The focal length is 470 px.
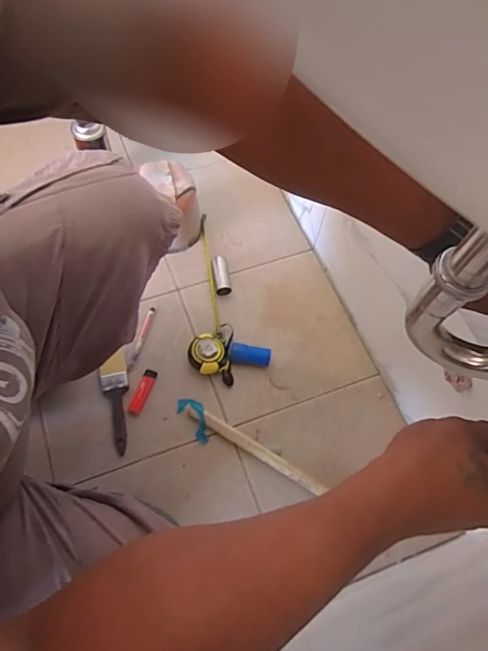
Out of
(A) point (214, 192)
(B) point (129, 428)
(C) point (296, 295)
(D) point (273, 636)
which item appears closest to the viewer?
(D) point (273, 636)

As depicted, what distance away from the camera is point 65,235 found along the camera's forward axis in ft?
1.69

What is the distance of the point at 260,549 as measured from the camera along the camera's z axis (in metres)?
0.29

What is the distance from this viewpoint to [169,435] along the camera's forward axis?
2.723 feet

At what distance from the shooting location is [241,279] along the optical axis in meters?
0.97

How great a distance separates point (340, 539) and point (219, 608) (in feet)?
0.26

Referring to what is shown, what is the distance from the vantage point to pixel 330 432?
0.86 meters

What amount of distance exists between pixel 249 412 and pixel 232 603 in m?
0.58

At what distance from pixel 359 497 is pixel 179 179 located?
73.1 centimetres

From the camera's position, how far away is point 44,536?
38.4 centimetres

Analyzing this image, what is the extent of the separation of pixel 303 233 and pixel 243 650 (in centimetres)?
86.7

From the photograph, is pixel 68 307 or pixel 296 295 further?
pixel 296 295

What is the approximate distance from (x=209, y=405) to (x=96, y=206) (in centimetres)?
43.8

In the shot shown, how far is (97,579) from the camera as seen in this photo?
11.58 inches

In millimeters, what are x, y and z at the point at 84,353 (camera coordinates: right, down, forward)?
(-195, 34, 579)

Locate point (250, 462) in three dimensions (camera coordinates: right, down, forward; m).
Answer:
(0.011, 0.234, 0.805)

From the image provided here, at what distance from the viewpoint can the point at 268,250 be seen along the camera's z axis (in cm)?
101.6

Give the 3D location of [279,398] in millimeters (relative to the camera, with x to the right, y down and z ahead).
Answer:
(64, 134, 865)

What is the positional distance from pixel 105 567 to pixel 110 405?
1.873ft

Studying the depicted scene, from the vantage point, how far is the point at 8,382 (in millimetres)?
361

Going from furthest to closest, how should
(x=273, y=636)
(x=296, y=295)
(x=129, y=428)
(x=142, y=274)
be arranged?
(x=296, y=295)
(x=129, y=428)
(x=142, y=274)
(x=273, y=636)

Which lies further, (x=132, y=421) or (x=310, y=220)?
(x=310, y=220)

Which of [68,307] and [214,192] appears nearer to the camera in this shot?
[68,307]
